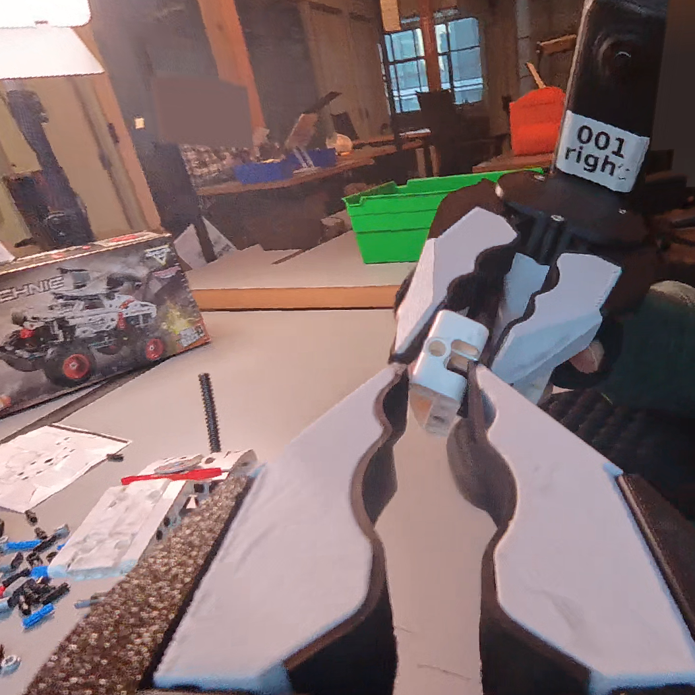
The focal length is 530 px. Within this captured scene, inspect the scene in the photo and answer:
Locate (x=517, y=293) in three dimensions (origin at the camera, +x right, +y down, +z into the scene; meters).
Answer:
(0.080, -0.024, 0.240)

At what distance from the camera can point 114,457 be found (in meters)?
0.510

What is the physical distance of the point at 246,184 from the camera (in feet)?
4.132

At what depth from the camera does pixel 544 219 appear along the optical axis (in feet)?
0.761

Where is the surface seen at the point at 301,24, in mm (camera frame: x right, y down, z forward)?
(-314, -2879, 5533)

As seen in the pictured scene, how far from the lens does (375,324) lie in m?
0.729

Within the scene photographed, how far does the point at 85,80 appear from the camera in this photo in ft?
4.336

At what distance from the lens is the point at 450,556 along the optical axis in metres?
0.299

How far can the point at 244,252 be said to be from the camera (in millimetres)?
1192

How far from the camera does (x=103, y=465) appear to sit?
1.667 ft

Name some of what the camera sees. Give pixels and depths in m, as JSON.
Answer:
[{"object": "grey desk", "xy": [295, 362], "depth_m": 0.652}, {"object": "printed sheet", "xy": [34, 462], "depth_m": 0.527}, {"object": "green bin", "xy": [397, 219], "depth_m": 0.847}, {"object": "toy truck box", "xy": [68, 328], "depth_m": 0.682}]
